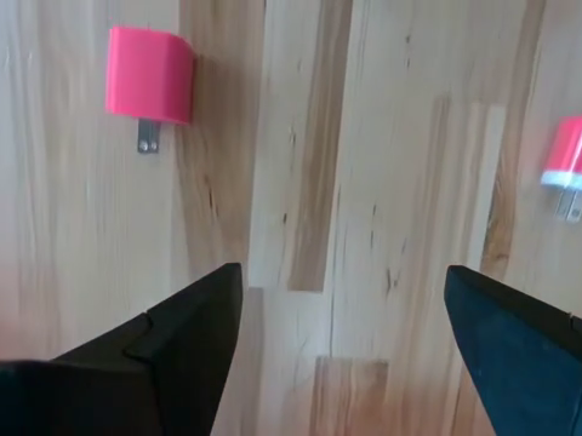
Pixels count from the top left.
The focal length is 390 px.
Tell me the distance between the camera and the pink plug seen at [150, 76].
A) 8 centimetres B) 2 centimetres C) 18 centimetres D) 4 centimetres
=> C
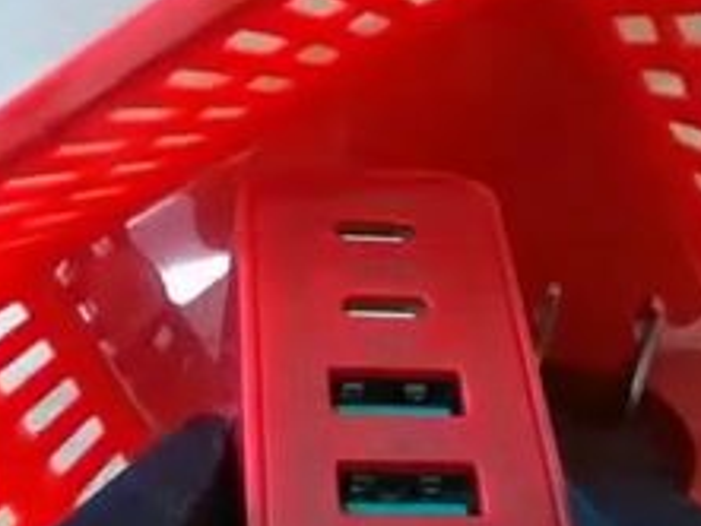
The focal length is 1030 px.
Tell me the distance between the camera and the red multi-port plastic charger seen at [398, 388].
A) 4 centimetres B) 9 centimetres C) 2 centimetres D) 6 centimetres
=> B
